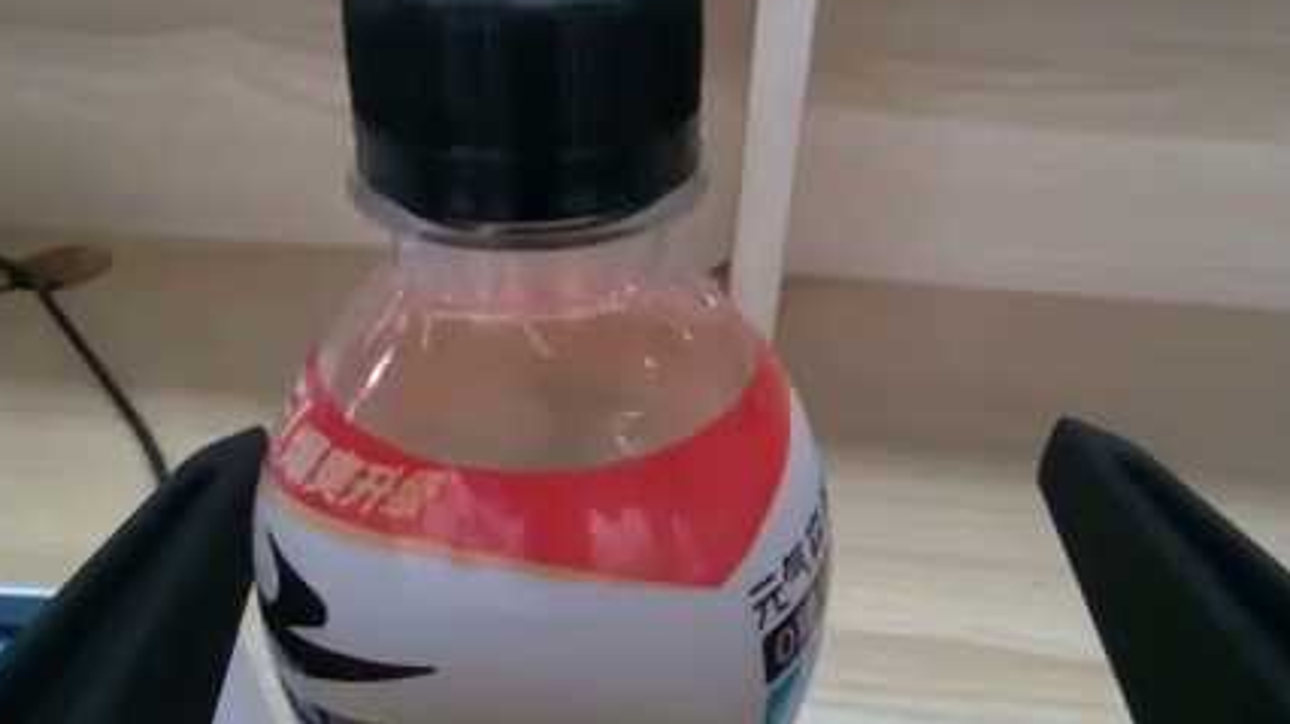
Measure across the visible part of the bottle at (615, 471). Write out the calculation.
Physical size ~ 5.4 cm
Edges: (267, 471), (819, 471)
Size in the image = 819 - 267 = 552 px
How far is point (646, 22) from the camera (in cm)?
6.6
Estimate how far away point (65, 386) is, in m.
0.418
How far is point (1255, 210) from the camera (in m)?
0.408
